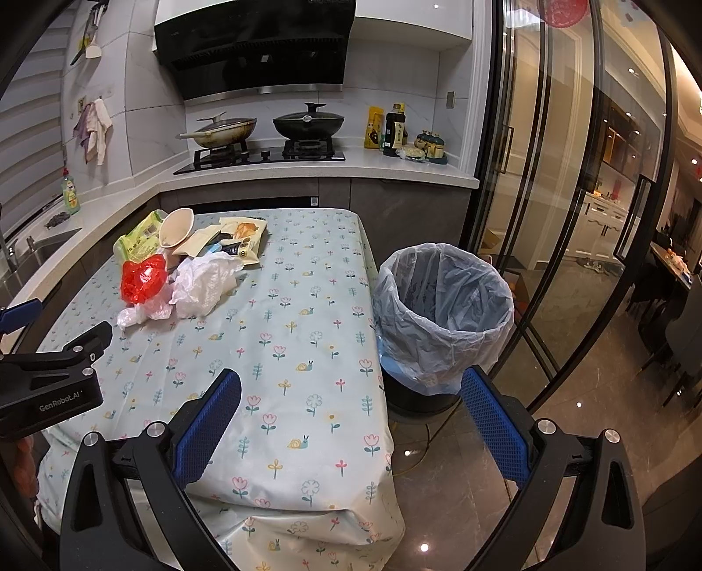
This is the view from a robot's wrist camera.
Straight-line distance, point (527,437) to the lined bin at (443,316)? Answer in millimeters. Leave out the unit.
591
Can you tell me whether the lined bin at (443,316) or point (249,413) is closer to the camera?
point (249,413)
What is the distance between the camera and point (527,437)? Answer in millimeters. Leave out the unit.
61
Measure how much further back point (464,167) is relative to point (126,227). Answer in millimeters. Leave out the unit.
358
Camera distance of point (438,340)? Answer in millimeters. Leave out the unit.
375
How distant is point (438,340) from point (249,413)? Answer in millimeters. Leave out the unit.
269
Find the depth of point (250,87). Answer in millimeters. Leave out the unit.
1034
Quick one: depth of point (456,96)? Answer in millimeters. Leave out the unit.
965
